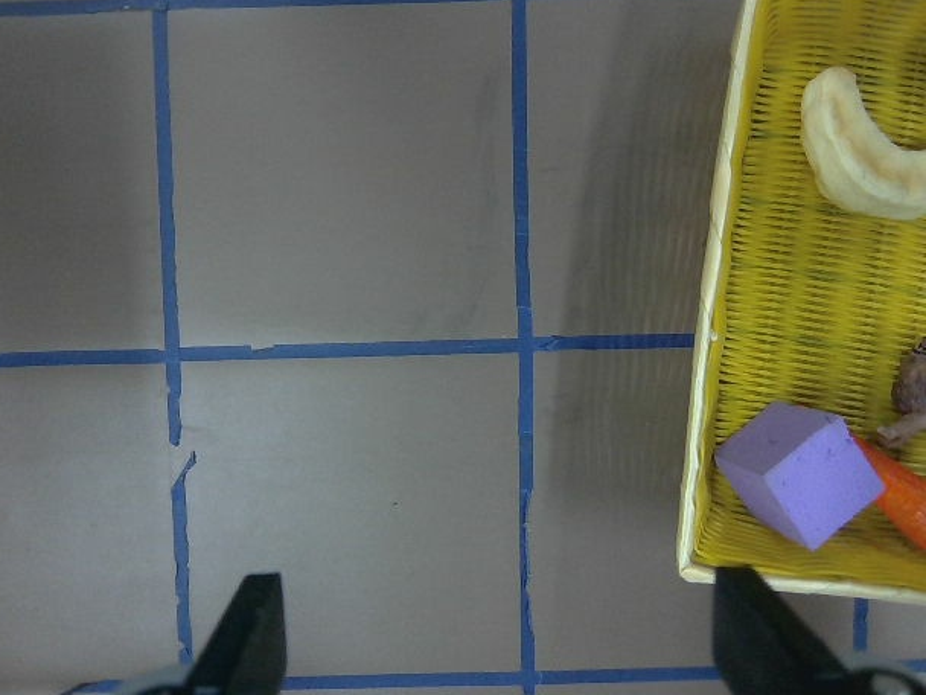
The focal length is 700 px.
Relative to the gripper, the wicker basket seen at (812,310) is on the right.
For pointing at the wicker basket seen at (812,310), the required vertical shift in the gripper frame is up.
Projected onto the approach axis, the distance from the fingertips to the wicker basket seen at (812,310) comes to 32.5 centimetres.
